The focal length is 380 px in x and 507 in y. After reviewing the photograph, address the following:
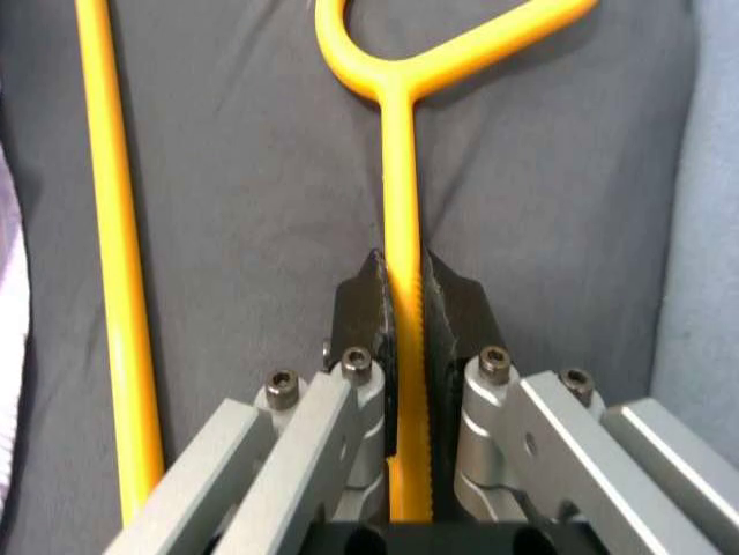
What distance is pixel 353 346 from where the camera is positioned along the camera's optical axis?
0.092 m

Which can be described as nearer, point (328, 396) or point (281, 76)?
point (328, 396)

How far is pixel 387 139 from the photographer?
14.0cm

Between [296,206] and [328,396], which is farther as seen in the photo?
[296,206]

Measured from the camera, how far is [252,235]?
0.145 meters

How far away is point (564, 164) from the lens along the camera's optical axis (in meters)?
0.144

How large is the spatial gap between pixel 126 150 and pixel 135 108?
0.58 inches

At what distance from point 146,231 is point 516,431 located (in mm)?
143

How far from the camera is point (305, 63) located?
15.8 cm

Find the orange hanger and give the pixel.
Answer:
(400, 174)

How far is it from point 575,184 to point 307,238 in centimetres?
10.4

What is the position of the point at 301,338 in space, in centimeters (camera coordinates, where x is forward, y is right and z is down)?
(13.9, -2.4, 1.6)

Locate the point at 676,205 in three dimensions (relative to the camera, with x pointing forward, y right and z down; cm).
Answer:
(14.5, 12.1, -2.2)

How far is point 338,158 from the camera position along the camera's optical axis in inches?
5.91

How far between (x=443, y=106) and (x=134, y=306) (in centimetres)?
13.1

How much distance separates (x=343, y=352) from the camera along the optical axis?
0.297ft

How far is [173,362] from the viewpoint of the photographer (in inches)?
5.50
